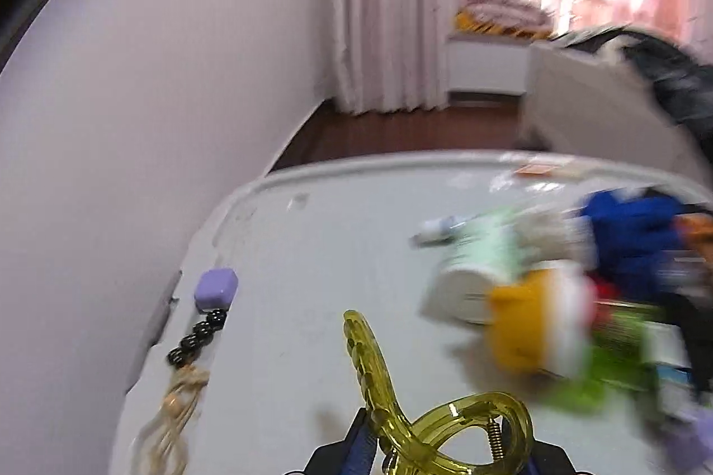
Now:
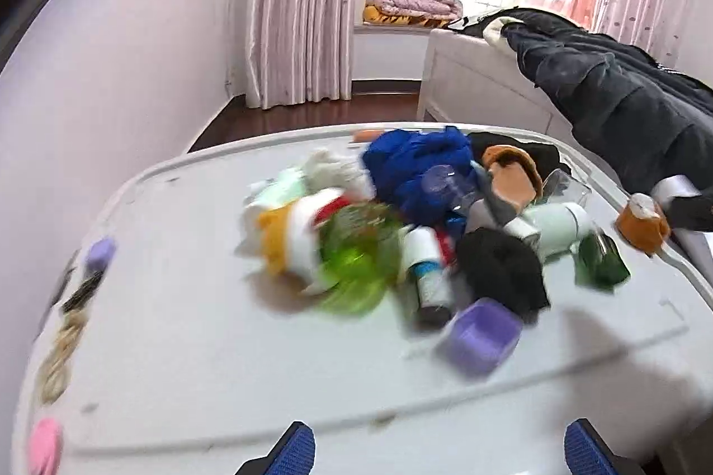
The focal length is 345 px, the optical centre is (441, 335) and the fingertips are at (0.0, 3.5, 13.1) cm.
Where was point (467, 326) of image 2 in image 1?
out of view
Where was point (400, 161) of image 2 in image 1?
[622, 235]
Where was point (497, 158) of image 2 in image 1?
[703, 238]
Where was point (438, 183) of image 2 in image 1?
[668, 267]
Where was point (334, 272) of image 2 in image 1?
[589, 372]
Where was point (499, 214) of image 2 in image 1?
out of view
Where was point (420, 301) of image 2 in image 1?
[660, 405]
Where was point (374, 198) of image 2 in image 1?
[596, 272]
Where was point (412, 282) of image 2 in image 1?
[645, 378]
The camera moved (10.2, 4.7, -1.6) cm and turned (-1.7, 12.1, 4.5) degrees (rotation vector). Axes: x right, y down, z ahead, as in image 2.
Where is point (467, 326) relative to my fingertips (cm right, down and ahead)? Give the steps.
In image 1: out of view, so can't triangulate
Estimated depth ≈ 18.0 cm
Right of the camera = (x − centre x) × depth / focal length = (467 − 441) × 18.0 / 345 = 1.4 cm
Down from the camera = (y − centre y) × depth / focal length = (326 − 335) × 18.0 / 345 = -0.5 cm
Offset = (right, down, depth) − fingertips = (1.4, -0.5, 18.0) − (0.0, 3.5, 13.1) = (1.4, -4.0, 4.9) cm
Would closing now pinch that exact spot? no
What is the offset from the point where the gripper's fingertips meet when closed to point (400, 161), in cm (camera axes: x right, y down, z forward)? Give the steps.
In image 1: (622, 235)
Lens distortion: too large to triangulate
Estimated depth ≈ 23.2 cm
Right of the camera ≈ -3.1 cm
Down from the camera ≈ -12.9 cm
Offset = (right, down, depth) − fingertips = (-3.1, -12.9, 23.2) − (0.0, 3.5, 13.1) = (-3.1, -16.4, 10.1) cm
Would closing now pinch that exact spot? no
